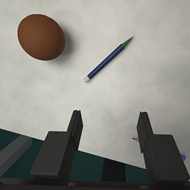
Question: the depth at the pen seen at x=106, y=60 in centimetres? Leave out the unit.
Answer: 19

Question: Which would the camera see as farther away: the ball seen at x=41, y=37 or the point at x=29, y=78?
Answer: point at x=29, y=78

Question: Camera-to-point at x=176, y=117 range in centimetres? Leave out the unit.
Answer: 21

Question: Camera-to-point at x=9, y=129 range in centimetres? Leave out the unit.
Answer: 28

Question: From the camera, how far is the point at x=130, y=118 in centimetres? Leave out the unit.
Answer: 22

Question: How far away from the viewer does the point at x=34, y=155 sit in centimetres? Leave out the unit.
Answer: 146

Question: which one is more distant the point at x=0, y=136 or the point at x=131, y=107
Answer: point at x=0, y=136

